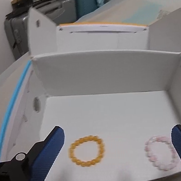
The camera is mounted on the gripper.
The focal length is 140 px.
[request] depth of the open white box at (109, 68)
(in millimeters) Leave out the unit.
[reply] 298
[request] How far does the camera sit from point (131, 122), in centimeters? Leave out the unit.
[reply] 29.0
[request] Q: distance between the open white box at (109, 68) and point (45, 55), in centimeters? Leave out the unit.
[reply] 13.8
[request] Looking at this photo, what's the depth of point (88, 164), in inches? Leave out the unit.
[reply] 9.3
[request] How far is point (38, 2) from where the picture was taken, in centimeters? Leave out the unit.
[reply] 70.0
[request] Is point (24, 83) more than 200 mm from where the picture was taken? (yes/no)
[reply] yes
